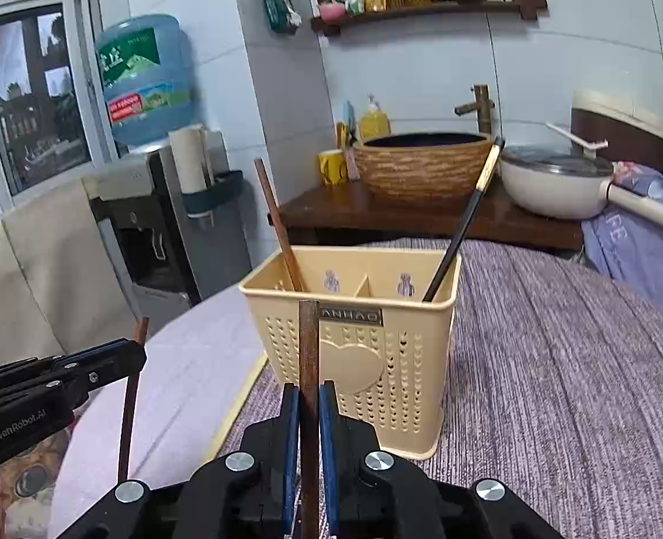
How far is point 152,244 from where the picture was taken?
38.38 inches

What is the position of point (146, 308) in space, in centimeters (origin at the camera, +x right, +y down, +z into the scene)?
(-63.3, 12.5, 111.3)

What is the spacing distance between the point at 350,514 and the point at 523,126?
1.185 metres

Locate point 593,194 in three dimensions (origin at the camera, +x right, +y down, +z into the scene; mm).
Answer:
(532, -164, 577)

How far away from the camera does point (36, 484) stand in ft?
1.083

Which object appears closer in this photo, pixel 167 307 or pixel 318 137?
pixel 167 307

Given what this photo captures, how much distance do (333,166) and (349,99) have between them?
0.282 m

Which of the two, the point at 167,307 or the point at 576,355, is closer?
the point at 576,355

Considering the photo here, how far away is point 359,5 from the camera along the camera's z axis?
2.981ft

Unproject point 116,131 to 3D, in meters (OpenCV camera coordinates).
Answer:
(-0.612, -0.415, 0.853)

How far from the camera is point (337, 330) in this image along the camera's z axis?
0.224 meters

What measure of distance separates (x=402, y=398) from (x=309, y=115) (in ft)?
3.505

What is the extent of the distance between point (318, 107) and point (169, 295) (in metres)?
0.786

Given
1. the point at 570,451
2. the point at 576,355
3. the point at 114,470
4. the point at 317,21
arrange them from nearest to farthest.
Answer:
the point at 570,451
the point at 114,470
the point at 576,355
the point at 317,21

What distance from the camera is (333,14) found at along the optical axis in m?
0.957

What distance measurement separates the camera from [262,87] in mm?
909

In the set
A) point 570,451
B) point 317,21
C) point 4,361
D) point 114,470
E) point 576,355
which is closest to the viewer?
point 570,451

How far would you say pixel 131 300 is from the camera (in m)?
1.108

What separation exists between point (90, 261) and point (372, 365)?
3.570ft

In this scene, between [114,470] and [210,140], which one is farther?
[210,140]

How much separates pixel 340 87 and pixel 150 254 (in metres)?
0.858

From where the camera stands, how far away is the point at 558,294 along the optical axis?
430 millimetres

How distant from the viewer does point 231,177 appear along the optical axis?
93.8 cm
